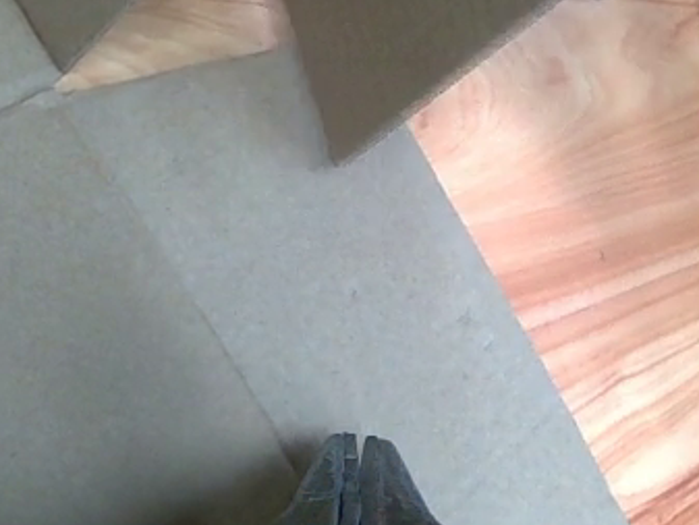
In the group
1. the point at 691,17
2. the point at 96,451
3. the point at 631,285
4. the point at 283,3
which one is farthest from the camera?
the point at 691,17

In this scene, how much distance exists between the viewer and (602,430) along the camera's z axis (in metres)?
0.196

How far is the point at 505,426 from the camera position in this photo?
0.178 m

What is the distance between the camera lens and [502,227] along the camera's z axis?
194 mm

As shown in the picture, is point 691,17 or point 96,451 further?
point 691,17

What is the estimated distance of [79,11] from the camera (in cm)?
13.5

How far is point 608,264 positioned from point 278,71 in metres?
0.094

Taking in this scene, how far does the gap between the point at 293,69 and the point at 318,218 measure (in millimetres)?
29

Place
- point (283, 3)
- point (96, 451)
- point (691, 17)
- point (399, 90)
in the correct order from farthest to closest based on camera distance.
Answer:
point (691, 17) → point (283, 3) → point (399, 90) → point (96, 451)

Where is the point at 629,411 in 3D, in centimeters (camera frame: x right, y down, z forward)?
(6.5, 3.5, 20.3)

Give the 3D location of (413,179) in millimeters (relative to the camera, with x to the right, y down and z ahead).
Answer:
(13, -16, 182)

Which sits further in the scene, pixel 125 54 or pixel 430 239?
pixel 430 239

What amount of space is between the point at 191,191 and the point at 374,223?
38 mm

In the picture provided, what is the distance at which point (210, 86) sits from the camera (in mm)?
159

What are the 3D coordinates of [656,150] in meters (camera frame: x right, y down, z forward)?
(0.081, -0.029, 0.238)

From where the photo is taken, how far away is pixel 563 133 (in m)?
0.216

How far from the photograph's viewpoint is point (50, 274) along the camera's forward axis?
133 millimetres

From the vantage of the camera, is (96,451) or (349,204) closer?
(96,451)

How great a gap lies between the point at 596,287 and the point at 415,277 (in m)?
0.056

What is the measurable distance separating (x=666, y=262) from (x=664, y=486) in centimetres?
5.7

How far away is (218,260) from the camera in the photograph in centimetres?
15.0

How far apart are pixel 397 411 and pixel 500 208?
0.056m

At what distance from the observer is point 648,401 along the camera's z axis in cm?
20.8
